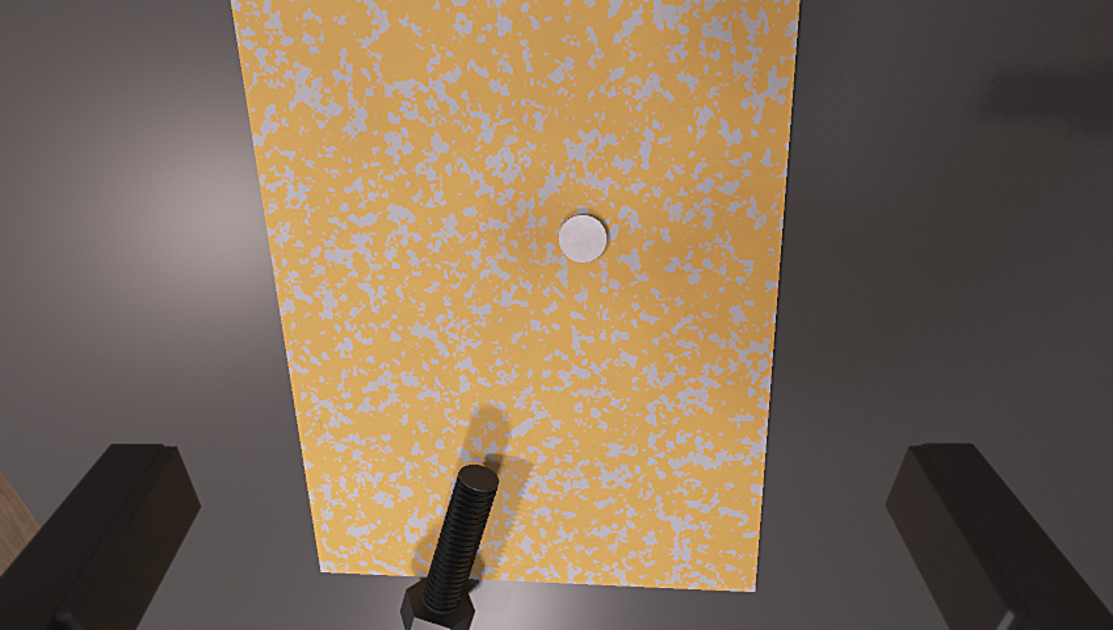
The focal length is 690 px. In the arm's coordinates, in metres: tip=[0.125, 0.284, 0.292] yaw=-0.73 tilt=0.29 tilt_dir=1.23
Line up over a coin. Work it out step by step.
Coin: pixel (583, 238)
Spot straight below the gripper: (599, 224)
Gap right in the image ≈ -0.007 m
Gap up in the image ≈ -0.006 m
Image right, in the arm's axes = (cos(yaw), sin(yaw)) = (cos(-0.73), sin(-0.73)) = (0.745, -0.667)
Image up, in the arm's axes = (-sin(yaw), cos(yaw)) = (0.667, 0.745)
Move = gap right × image right + gap up × image up = -0.007 × (0.745, -0.667) + (-0.006) × (0.667, 0.745) = (-0.009, 0.000) m
Goal = tip + move = (0.125, 0.284) + (-0.009, 0.000) = (0.116, 0.284) m
Length of the move = √((-0.009)² + 0.000²) = 0.009 m
Lined up to begin with (within 0.02 m)? 0.009 < 0.02, so yes
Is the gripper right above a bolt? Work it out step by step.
Bolt: pixel (453, 557)
Spot straight below the gripper: (599, 224)
Gap right in the image ≈ -0.063 m
Gap up in the image ≈ -0.153 m
Image right, in the arm's axes = (cos(yaw), sin(yaw)) = (cos(-0.73), sin(-0.73)) = (0.745, -0.667)
Image up, in the arm's axes = (-sin(yaw), cos(yaw)) = (0.667, 0.745)
Move = gap right × image right + gap up × image up = -0.063 × (0.745, -0.667) + (-0.153) × (0.667, 0.745) = (-0.149, -0.072) m
Goal = tip + move = (0.125, 0.284) + (-0.149, -0.072) = (-0.024, 0.212) m
Length of the move = √((-0.149)² + (-0.072)²) = 0.165 m
Lined up (within 0.02 m)? 0.165 ≥ 0.02, so no
